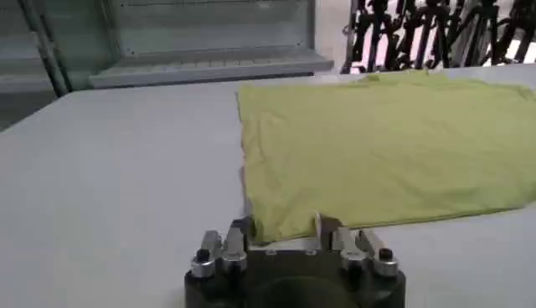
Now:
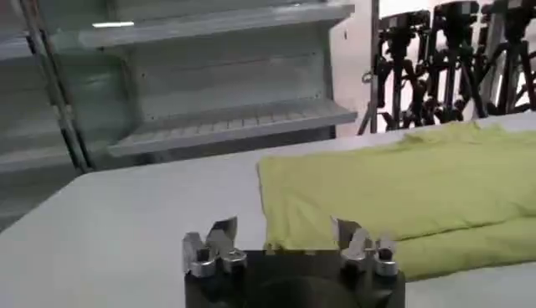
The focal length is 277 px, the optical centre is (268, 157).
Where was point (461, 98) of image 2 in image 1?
[432, 58]
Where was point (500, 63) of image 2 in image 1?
[471, 26]
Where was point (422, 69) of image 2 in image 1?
[398, 23]
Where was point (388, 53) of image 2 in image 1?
[370, 5]
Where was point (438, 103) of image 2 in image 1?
[410, 60]
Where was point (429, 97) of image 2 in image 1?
[402, 53]
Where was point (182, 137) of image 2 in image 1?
[165, 73]
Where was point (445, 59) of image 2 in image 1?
[423, 17]
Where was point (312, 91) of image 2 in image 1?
[295, 39]
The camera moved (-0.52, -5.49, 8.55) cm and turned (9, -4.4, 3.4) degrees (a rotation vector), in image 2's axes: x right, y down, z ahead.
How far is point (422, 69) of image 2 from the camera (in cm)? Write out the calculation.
Same point in image 1: (398, 23)
Lens distortion: small
Corrected for the turn = (398, 23) rotated by (-9, 4.4, -3.4) degrees = (409, 62)
Shift in x = 409 − 422 = -13 px
Pixels from centre = 409 − 268 = 141 px
Depth = (focal length × move right − pixels from centre × move ahead) / shift = (277 × (-0.52) − 141 × 8.55) / (-13) = (-144.04 − 1205.55) / (-13) = -1349.59 / (-13) = 103.8 cm
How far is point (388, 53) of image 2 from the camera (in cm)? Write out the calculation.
Same point in image 1: (370, 5)
Lens distortion: small
Corrected for the turn = (370, 5) rotated by (-9, 4.4, -3.4) degrees = (379, 48)
Shift in x = 379 − 388 = -9 px, too small to triangulate
Estimated depth ≈ 115.4 cm
